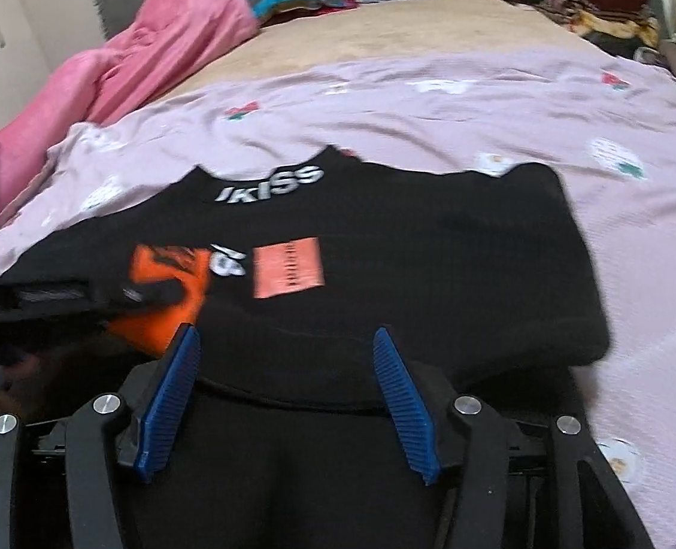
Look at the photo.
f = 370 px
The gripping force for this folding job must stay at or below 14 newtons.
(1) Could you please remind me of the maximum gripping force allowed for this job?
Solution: The maximum gripping force allowed is 14 newtons.
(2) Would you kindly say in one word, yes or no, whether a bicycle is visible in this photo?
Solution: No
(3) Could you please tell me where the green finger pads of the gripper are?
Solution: The finger pads are blue rather than green, and they are near the bottom of the picture.
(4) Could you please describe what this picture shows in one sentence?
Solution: A black garment with white lettering and orange patches lies on a pale patterned cloth, with gripper fingers in the foreground and pink fabric behind.
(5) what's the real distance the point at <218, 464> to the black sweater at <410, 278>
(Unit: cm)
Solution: 14.6 centimetres.
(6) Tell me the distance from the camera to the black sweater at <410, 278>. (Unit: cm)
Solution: 21.5 centimetres.
